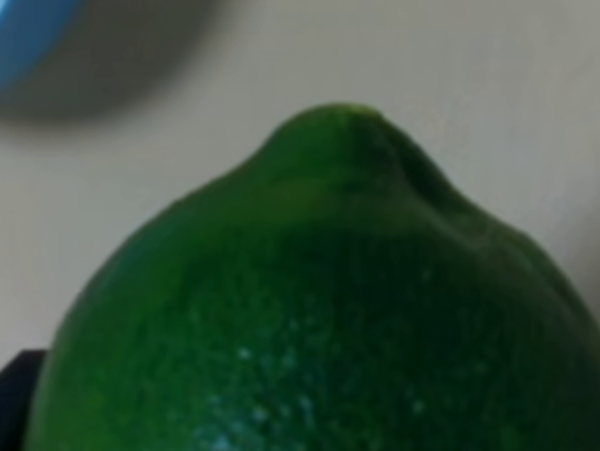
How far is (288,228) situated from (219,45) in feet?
0.559

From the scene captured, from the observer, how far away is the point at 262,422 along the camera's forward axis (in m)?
0.072

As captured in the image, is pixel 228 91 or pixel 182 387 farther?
pixel 228 91

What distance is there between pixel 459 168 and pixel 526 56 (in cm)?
3.2

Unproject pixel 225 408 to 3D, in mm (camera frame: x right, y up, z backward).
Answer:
(-6, -14, -73)

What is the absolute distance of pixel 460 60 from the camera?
0.232 metres

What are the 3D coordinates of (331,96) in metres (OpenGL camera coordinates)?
(0.008, 0.033, -0.238)

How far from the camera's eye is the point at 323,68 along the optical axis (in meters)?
0.238

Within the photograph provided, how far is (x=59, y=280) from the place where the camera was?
0.258 meters

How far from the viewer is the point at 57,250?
0.257 meters

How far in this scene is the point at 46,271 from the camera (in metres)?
0.258

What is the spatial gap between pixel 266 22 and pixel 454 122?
2.15 inches

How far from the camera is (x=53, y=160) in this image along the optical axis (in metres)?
0.253

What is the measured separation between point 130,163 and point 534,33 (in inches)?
4.34

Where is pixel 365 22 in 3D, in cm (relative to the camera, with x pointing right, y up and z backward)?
(1.7, 5.2, -23.4)

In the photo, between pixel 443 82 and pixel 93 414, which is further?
pixel 443 82

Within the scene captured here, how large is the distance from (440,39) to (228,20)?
5.5 centimetres

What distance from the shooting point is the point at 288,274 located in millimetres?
75

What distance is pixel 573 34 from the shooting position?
22.7 centimetres

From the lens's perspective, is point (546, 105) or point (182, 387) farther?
point (546, 105)

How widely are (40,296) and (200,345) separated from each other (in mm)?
197
